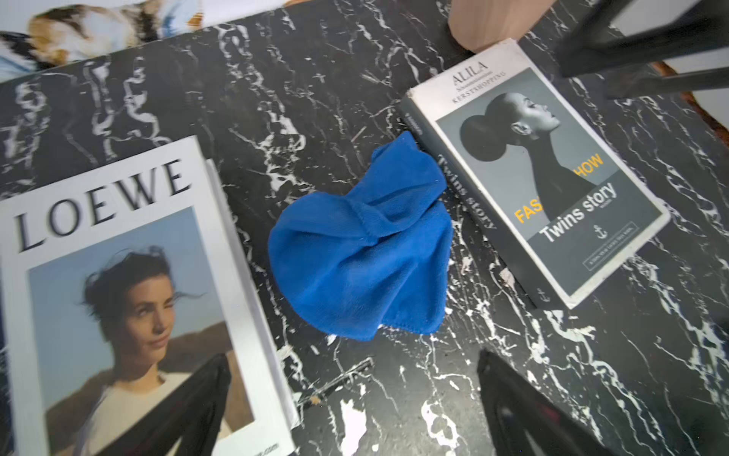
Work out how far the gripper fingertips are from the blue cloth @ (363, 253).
5.9 in
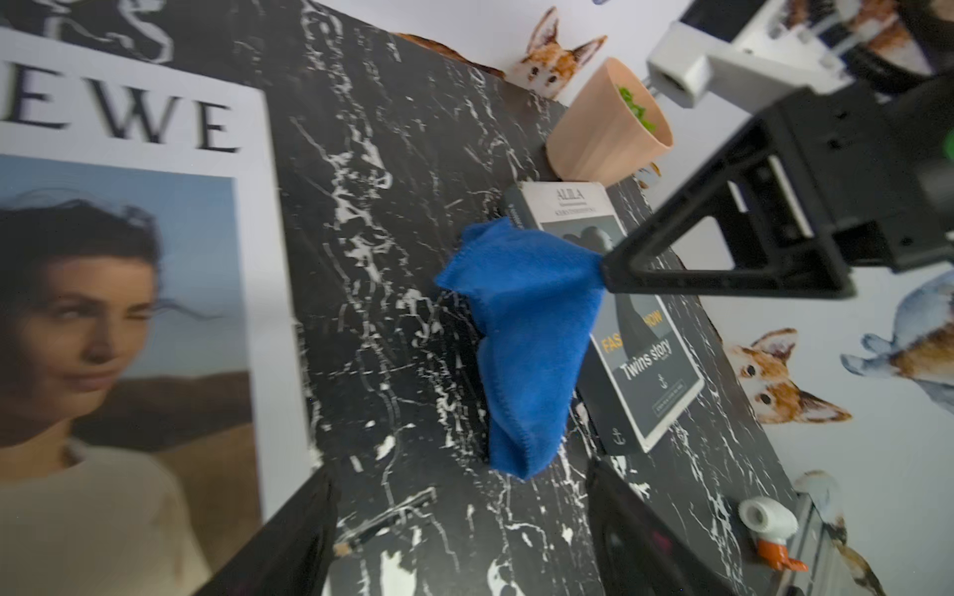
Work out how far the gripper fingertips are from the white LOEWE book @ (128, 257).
8.1 in
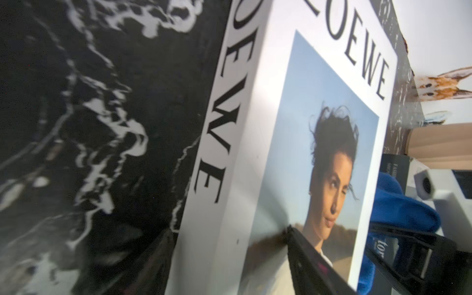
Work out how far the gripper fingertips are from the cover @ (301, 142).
2.6 in
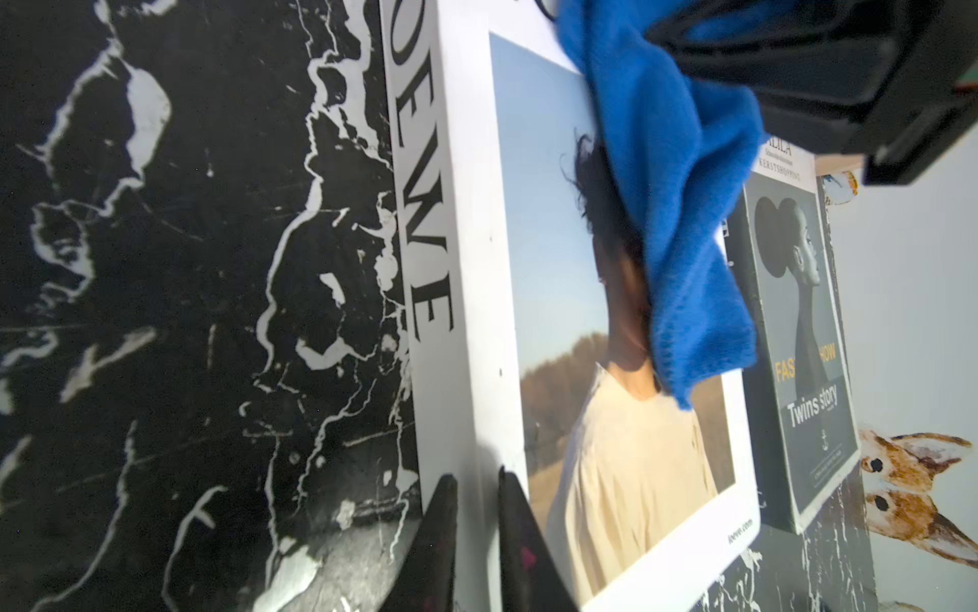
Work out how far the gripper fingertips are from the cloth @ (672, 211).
4.5 in
